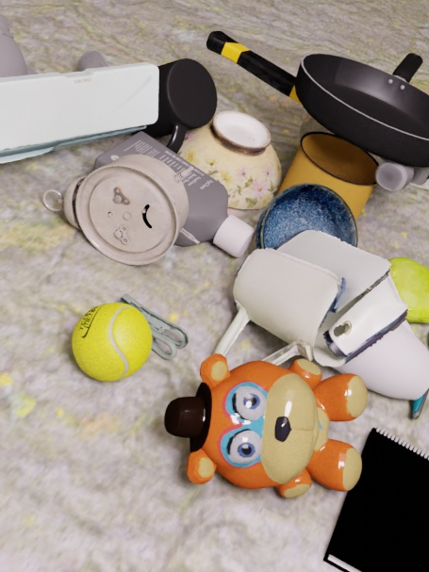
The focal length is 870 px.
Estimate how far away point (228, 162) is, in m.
0.981
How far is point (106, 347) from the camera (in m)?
0.694
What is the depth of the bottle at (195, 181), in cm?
91.7
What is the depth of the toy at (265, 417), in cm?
70.4
